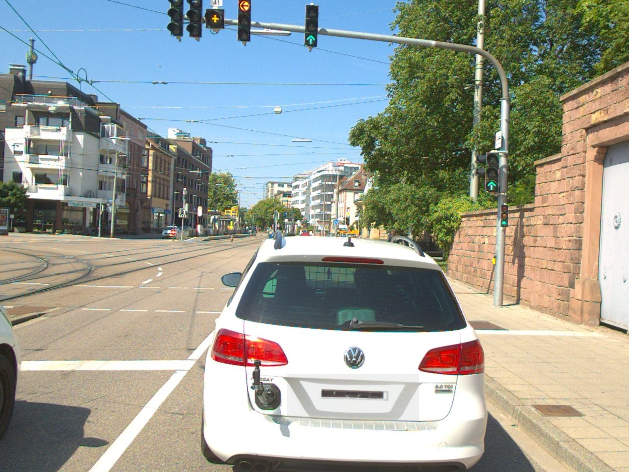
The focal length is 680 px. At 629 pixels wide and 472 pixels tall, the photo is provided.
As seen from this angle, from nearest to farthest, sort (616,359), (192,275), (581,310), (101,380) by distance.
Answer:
(101,380)
(616,359)
(581,310)
(192,275)

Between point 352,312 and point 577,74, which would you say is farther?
point 577,74

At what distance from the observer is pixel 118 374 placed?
697 cm

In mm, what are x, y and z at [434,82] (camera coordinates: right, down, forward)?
(4157, -5064, 23454)

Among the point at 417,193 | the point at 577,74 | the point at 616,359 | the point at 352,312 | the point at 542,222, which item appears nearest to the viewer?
the point at 352,312

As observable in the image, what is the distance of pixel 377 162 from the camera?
29.2 metres

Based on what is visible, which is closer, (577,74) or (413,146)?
(577,74)

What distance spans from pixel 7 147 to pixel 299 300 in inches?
2906

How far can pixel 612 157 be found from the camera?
36.9ft

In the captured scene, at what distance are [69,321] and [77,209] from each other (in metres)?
65.4

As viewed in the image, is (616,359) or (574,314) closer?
(616,359)

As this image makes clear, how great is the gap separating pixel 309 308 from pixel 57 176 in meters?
77.3

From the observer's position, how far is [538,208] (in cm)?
1404

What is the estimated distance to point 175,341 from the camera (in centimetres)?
891

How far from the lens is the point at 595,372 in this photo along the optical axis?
714 cm

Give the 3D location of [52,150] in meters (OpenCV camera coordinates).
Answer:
(-26.87, -8.35, 70.28)

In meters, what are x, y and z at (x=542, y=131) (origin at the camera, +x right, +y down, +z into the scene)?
(6.99, -3.05, 20.76)

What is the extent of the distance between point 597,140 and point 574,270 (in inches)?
86.7

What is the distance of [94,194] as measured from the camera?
7270 cm

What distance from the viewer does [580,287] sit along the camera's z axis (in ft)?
38.2

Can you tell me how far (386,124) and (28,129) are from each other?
174 ft

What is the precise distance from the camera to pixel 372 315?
3.69 m

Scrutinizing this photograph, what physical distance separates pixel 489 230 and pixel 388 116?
906 cm
